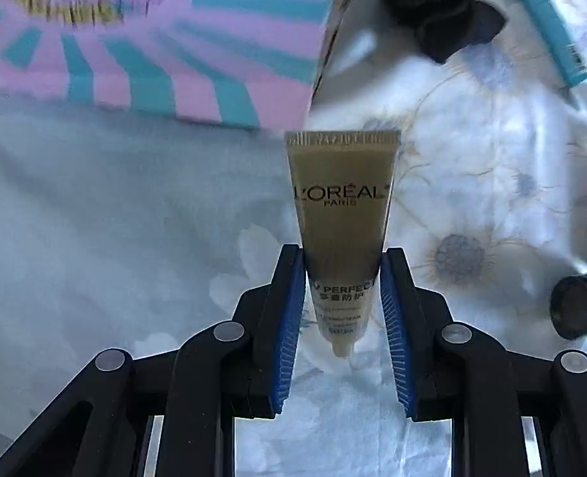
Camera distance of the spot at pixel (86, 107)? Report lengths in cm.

Approx. 18.6 centimetres

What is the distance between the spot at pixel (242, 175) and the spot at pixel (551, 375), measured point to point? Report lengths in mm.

Approx. 155 millimetres

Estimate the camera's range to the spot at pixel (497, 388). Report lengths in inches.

Approx. 2.4 inches

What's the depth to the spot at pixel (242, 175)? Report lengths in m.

Approx. 0.186 metres

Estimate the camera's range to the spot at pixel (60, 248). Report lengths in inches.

Approx. 7.3 inches

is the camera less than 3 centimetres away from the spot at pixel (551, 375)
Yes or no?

No

